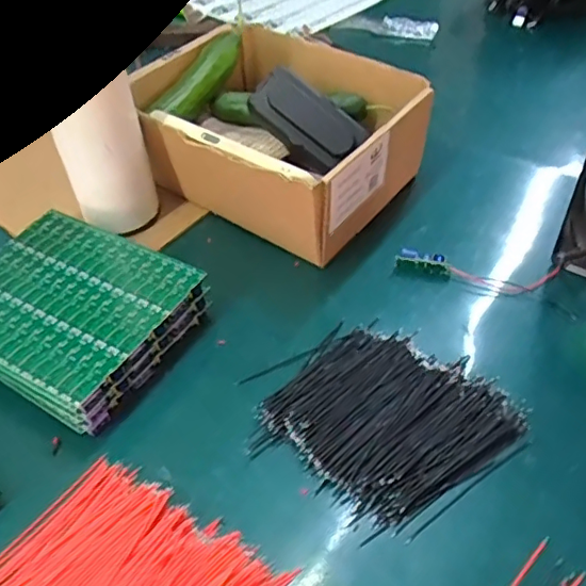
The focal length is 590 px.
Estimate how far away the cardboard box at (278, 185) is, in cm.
52.1
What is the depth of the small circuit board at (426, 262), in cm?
45.3
